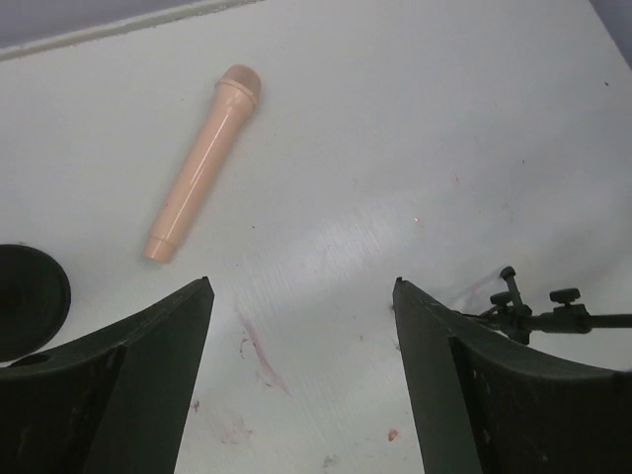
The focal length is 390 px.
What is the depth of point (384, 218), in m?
0.47
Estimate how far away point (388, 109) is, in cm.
50.1
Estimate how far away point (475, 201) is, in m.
0.50
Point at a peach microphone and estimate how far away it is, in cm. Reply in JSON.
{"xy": [238, 88], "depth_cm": 41.2}
